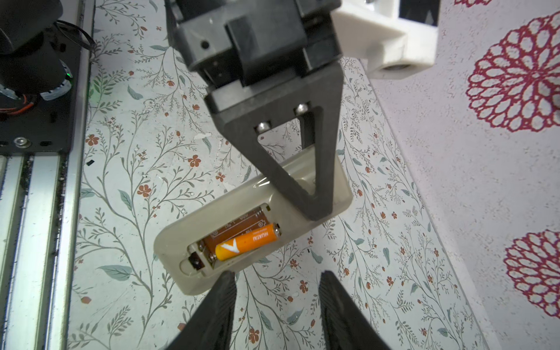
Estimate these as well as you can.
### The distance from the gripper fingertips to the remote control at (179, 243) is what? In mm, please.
Around 65 mm

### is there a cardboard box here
No

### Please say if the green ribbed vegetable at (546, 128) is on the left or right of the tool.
Not visible

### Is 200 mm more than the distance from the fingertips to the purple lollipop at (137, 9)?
Not in frame

